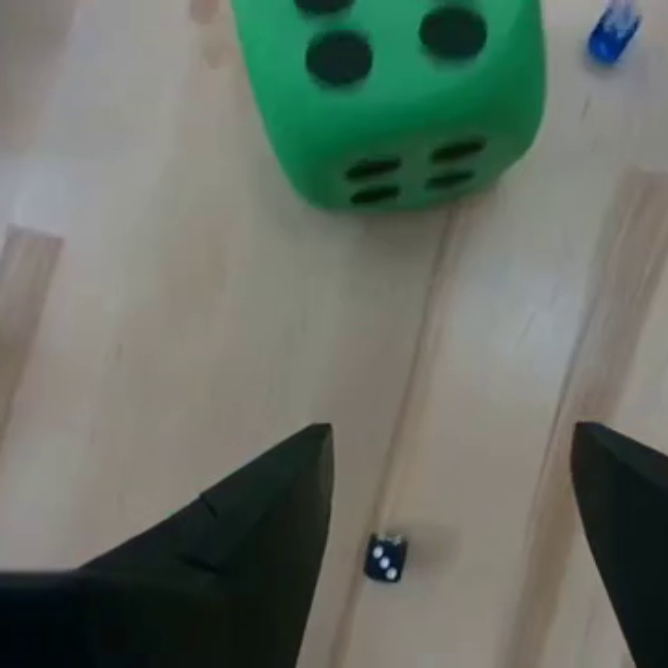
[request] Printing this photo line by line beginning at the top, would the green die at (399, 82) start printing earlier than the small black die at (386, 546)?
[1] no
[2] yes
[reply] [2]
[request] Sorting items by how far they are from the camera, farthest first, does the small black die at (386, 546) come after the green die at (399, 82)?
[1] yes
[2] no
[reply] [2]
